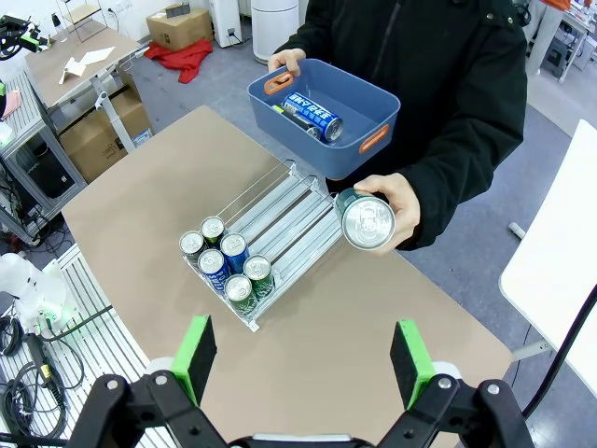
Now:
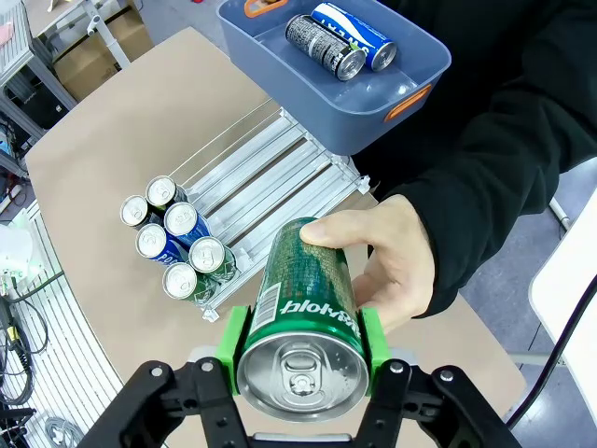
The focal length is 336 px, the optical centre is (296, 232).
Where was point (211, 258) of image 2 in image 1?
[261, 269]
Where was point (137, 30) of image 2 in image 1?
[136, 108]
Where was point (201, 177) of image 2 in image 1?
[233, 223]
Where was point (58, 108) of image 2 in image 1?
[63, 179]
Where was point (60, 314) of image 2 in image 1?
[97, 351]
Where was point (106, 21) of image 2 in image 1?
[109, 98]
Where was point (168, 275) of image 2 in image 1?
[227, 285]
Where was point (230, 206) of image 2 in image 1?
[260, 242]
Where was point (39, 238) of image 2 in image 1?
[72, 284]
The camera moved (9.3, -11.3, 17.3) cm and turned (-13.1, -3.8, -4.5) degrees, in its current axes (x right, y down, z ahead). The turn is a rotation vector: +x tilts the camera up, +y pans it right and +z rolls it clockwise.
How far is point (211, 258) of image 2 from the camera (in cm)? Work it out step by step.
In image 1: (261, 269)
Lens distortion: small
Corrected for the turn = (261, 269) rotated by (13.1, 3.8, 4.5) degrees = (284, 190)
Disparity in x = 284 − 211 = 73 px
Pixels from centre = 284 − 296 = -12 px
Depth = (focal length × move right − pixels from centre × move ahead) / disparity = (336 × 9.3 − (-12) × 17.3) / 73 = (3124.8 − (-207.6)) / 73 = 3332.4 / 73 = 45.6 cm
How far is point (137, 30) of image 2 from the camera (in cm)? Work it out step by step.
In image 1: (136, 108)
Lens distortion: too large to triangulate
Estimated depth ≈ 150.0 cm
